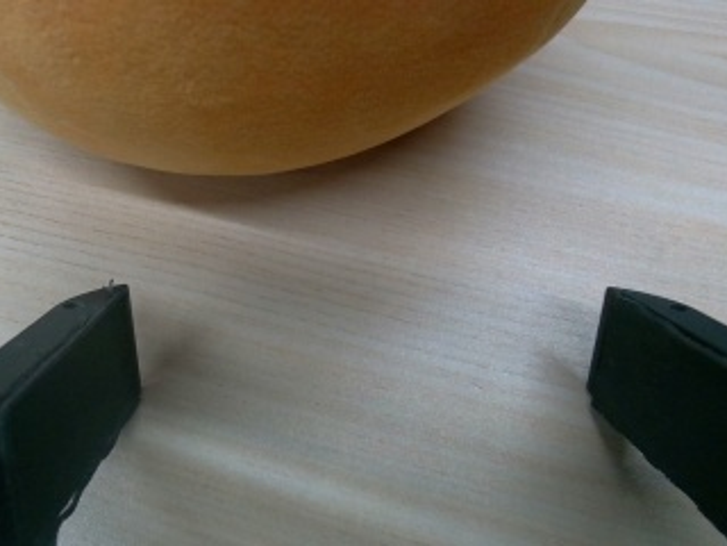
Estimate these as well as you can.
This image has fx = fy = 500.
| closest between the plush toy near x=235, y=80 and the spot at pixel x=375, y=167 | the plush toy near x=235, y=80 |
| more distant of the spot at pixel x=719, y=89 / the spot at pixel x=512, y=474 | the spot at pixel x=719, y=89 |
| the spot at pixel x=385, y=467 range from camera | 9cm |
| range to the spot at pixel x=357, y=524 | 9cm |
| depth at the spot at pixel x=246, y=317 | 11cm |
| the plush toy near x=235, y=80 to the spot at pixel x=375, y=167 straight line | 6cm |
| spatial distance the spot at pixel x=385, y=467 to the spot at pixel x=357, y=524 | 1cm |
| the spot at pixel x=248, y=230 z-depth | 12cm |
